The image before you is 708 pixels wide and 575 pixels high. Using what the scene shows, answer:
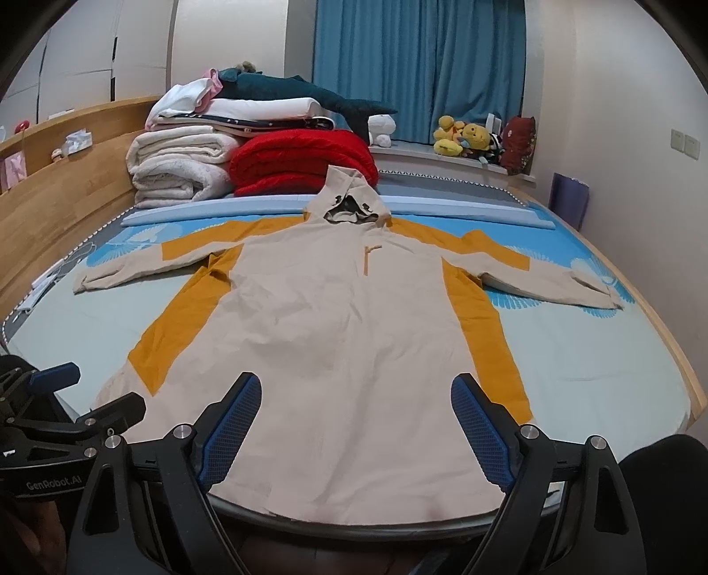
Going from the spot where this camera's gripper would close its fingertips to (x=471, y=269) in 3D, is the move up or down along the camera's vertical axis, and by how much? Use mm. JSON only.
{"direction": "up", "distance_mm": 101}

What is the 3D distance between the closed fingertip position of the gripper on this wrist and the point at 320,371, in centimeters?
23.0

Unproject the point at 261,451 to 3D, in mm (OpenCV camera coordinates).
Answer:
(-104, 169, 259)

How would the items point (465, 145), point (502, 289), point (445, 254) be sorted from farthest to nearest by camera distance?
1. point (465, 145)
2. point (445, 254)
3. point (502, 289)

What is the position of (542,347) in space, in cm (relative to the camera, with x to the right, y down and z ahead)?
(33.1, 8.5, 39.6)

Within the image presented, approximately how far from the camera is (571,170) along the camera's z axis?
1.016 m

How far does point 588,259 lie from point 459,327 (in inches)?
28.17

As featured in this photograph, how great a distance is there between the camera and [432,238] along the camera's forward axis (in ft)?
2.298

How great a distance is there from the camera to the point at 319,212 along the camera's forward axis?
73.1 centimetres

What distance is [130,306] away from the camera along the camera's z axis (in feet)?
1.437

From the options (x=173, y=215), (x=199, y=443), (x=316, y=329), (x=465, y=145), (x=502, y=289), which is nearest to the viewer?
(x=199, y=443)

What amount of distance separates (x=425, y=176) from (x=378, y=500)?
1.459 m

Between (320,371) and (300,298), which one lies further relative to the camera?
(300,298)

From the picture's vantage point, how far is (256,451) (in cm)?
25.8

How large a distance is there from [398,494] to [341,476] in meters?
0.062

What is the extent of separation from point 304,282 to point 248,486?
358mm

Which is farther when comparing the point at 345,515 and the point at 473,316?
the point at 473,316

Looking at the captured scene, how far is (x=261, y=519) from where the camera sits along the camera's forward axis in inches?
7.91

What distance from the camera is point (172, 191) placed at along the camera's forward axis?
89.8 cm

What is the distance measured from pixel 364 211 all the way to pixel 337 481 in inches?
26.12

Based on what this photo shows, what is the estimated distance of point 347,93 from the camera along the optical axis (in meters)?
1.607

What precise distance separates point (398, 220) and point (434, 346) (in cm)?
48.4

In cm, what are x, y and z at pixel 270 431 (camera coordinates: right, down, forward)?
(-9.7, 15.2, 28.1)

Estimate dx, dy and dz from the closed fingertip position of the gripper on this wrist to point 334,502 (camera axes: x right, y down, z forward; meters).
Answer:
(-0.021, 0.166, 0.090)

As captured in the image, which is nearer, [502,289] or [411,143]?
[502,289]

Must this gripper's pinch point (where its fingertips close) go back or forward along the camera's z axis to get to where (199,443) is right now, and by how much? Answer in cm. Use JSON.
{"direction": "back", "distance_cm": 6.3}

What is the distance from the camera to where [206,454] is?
0.064 metres
